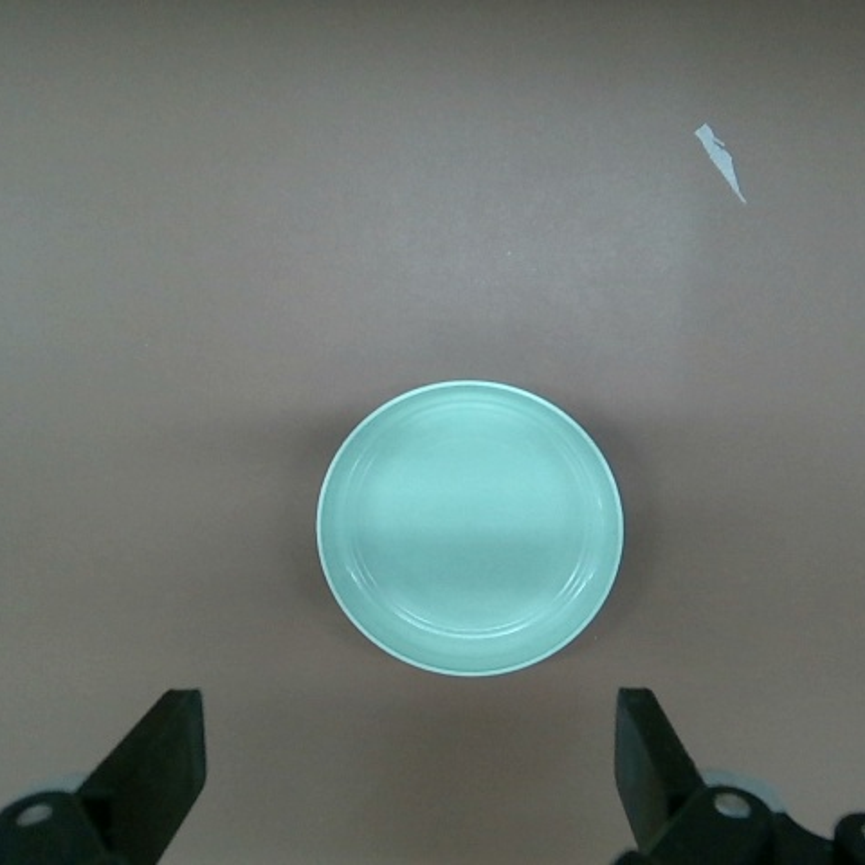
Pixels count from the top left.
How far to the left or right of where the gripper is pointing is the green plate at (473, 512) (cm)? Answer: 2.1 centimeters right.
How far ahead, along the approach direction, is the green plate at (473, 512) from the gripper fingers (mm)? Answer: 310 millimeters.
